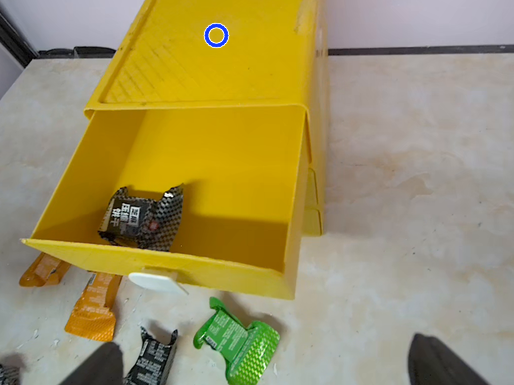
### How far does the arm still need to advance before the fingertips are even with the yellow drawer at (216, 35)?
262 mm

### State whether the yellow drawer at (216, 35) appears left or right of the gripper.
left

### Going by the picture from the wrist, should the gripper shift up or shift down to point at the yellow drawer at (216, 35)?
up

